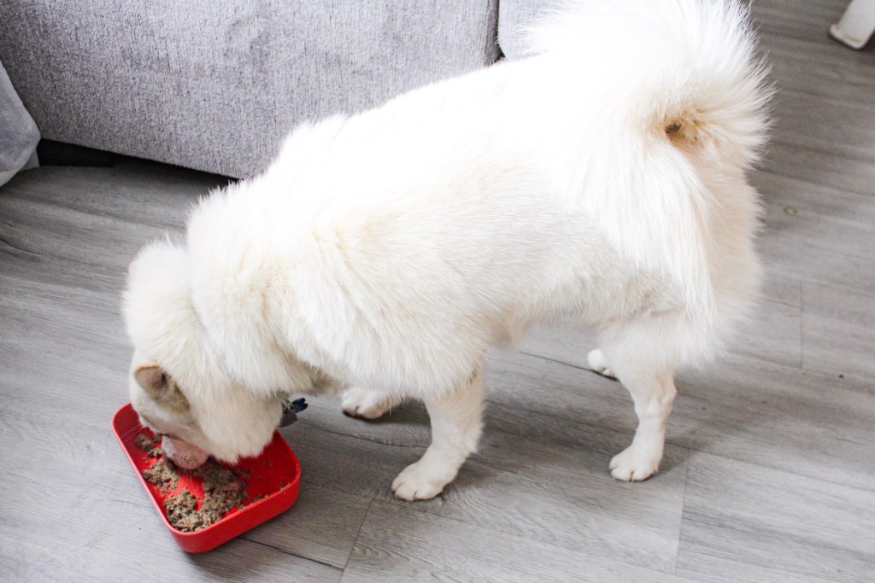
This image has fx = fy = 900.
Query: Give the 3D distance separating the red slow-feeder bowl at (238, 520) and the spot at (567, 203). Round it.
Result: about 49 cm
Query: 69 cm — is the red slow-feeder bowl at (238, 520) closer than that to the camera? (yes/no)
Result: no
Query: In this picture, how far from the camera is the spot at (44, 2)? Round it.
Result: about 121 cm
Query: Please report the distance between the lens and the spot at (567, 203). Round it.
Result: about 83 cm
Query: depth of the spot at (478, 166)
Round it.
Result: about 83 cm
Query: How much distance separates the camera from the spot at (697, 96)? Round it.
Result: about 84 cm
